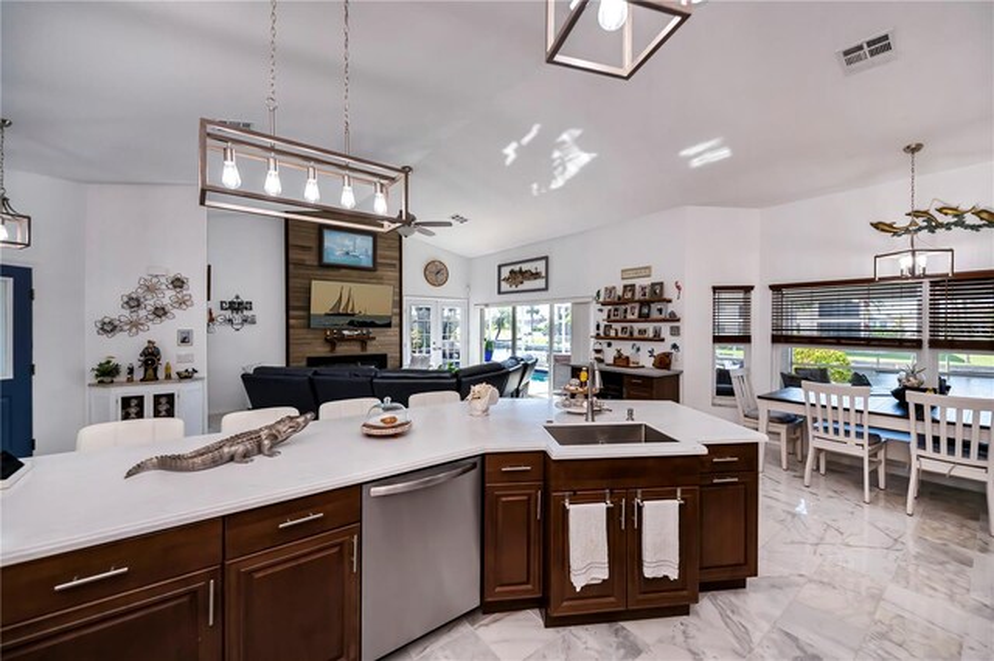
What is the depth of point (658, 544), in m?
1.983
